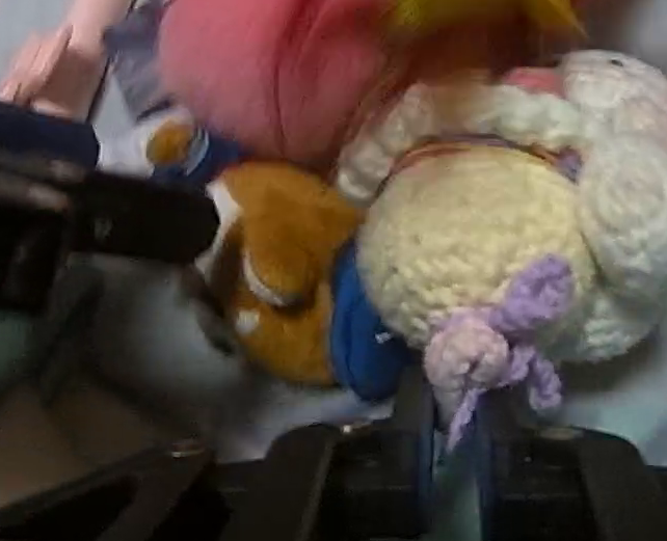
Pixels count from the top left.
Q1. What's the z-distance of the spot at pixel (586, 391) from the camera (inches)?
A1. The spot at pixel (586, 391) sits about 8.1 inches away.

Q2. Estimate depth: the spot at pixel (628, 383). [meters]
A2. It's about 0.203 meters away.

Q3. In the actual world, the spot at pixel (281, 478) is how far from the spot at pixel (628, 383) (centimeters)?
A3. Approximately 14.6 centimeters.

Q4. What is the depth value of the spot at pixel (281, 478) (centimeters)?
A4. About 8.8 centimeters from the camera.

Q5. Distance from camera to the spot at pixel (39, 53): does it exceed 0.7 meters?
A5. no

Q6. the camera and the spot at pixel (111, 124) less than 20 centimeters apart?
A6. no

